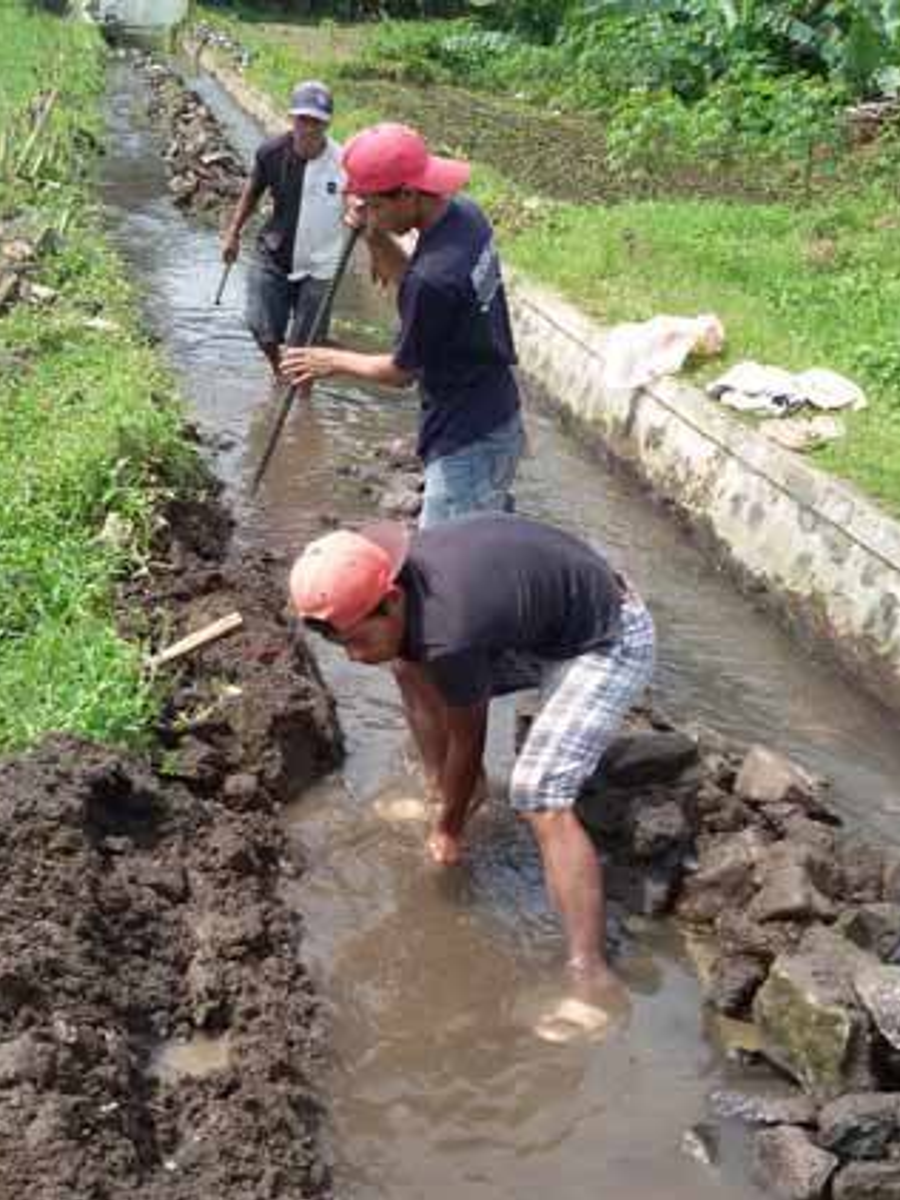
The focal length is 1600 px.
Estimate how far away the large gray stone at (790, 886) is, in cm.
493.4
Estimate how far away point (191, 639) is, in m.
5.81
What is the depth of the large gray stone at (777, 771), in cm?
553.5
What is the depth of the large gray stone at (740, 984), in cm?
472.3
